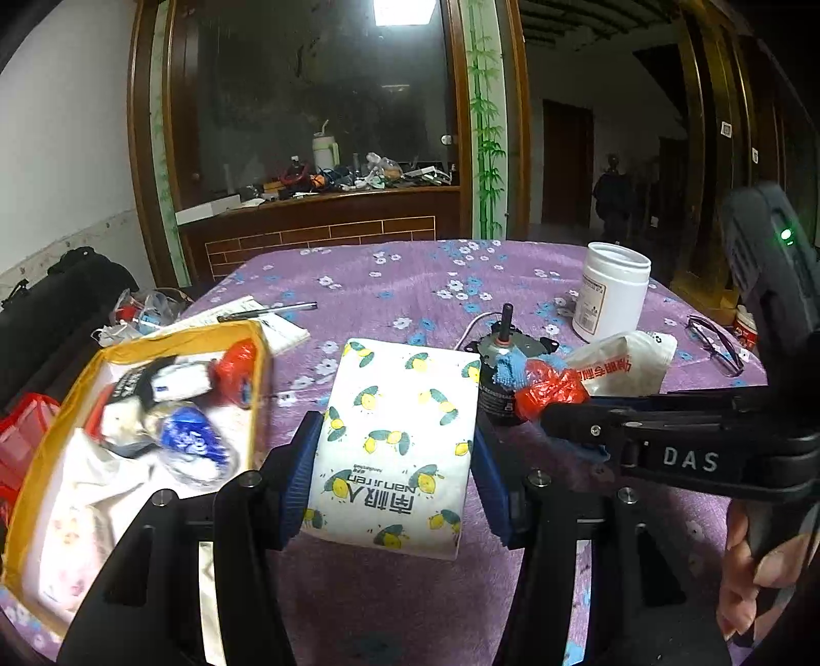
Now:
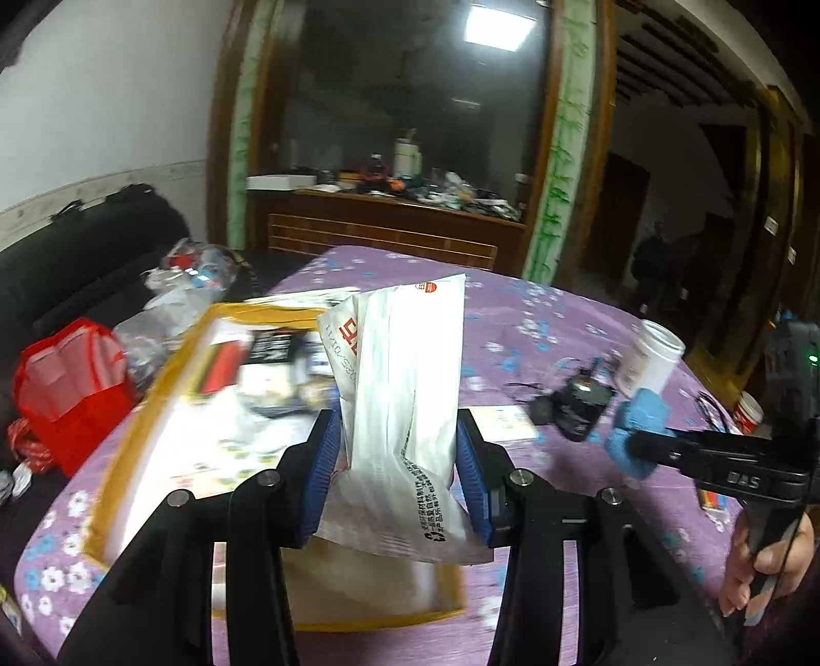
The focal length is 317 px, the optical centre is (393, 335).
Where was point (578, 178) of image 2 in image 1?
[507, 125]
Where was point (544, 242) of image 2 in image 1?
[487, 199]
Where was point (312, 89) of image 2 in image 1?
[219, 110]
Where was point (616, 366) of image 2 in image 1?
[572, 308]
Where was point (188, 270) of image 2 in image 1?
[134, 320]
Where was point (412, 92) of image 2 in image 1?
[315, 85]
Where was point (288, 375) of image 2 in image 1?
[136, 409]
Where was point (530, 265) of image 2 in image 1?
[478, 226]
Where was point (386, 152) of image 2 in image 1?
[305, 152]
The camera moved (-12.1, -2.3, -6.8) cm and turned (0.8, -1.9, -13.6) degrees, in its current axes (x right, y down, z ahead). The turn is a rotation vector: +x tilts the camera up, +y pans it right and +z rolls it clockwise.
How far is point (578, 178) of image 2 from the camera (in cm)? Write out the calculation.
Same point in image 1: (507, 125)
Lens distortion: too large to triangulate
Depth ~ 112.8 cm
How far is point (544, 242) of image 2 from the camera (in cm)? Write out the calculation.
Same point in image 1: (487, 199)
Lens distortion: too large to triangulate
Depth ~ 131.6 cm
